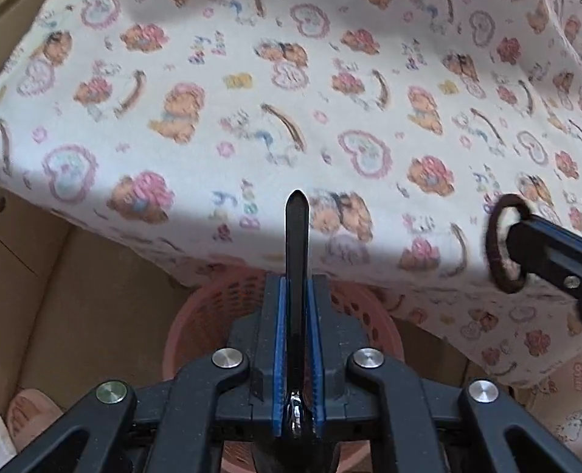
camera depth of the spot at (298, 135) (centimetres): 20.7
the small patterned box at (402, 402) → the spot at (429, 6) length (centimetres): Not visible.
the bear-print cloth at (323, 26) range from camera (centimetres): 26.2
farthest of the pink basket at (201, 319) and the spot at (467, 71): pink basket at (201, 319)
